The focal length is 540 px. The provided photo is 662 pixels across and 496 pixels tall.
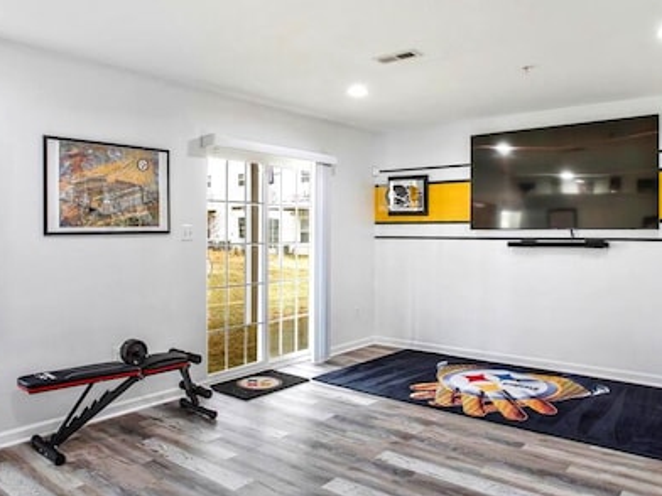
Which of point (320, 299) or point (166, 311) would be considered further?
point (320, 299)

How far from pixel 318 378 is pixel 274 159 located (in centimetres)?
202

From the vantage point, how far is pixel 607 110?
4.86 metres

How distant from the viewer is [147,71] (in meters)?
3.93

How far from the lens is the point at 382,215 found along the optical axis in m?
6.34

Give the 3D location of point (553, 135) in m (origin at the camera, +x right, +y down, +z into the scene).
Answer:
(2.07, -1.05, 5.07)

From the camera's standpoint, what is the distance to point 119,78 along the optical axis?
152 inches

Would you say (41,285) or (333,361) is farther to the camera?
(333,361)

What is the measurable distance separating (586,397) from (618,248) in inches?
54.1

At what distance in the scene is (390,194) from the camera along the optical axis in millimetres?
6220

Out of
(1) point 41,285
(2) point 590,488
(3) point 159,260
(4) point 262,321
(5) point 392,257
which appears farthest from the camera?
(5) point 392,257

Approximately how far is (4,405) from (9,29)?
7.34 ft

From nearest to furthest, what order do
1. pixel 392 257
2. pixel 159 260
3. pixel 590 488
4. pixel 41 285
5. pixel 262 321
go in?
1. pixel 590 488
2. pixel 41 285
3. pixel 159 260
4. pixel 262 321
5. pixel 392 257

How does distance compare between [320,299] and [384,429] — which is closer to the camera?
[384,429]

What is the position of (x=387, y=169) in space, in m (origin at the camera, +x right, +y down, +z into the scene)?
(0.65, -0.91, 6.30)

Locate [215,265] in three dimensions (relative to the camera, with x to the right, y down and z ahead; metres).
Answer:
(-0.99, 0.15, 4.65)

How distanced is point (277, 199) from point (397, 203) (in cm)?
157

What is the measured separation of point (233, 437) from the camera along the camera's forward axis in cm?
347

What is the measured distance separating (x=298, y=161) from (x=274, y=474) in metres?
3.06

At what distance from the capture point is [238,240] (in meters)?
4.87

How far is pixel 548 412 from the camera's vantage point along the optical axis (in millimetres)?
3972

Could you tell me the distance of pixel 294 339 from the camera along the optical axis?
216 inches

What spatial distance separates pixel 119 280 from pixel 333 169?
2621 millimetres
